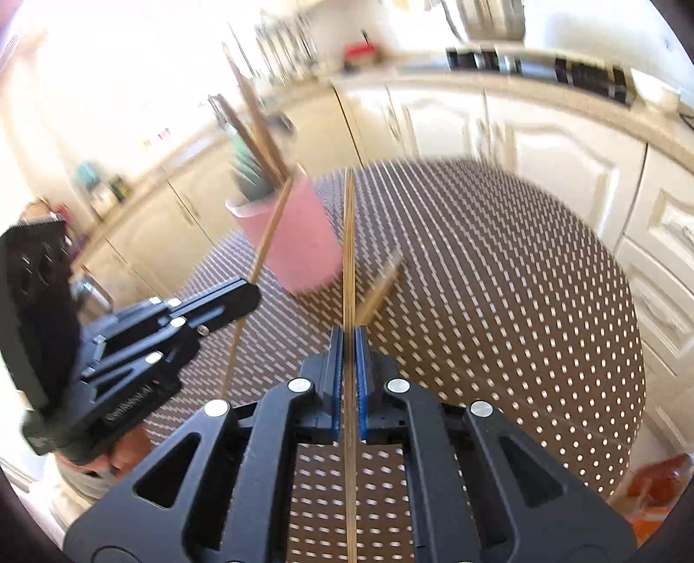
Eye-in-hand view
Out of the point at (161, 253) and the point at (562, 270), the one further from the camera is the point at (161, 253).
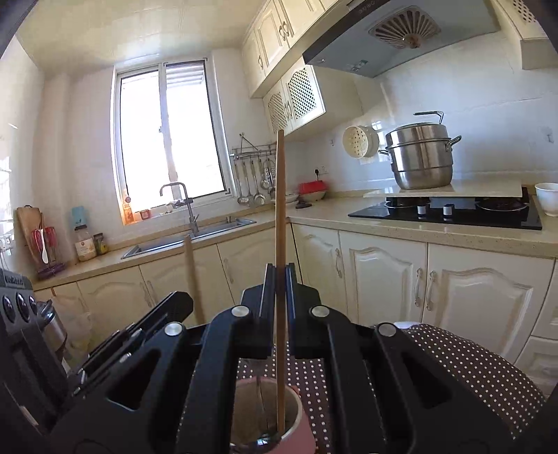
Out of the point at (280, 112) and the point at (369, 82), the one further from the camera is the point at (280, 112).
